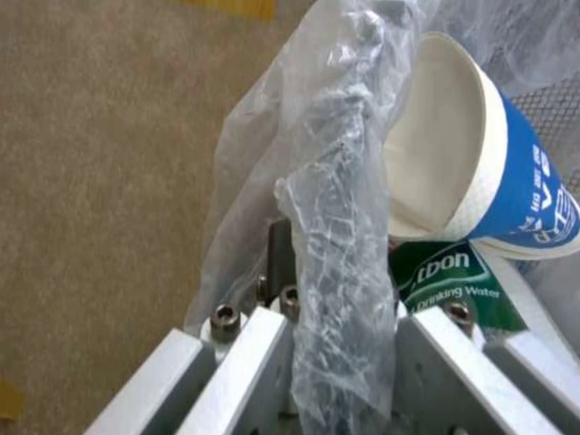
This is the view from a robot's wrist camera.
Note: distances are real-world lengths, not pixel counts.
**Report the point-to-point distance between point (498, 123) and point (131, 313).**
49.4 cm

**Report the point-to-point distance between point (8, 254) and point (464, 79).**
58.3 cm

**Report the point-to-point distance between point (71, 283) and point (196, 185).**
22.3 cm

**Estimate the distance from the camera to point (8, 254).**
47.0 cm

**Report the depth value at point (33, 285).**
46.2 cm

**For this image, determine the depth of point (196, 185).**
60.3 cm

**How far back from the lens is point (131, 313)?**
48.5 cm

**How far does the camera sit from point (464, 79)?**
11.4 cm

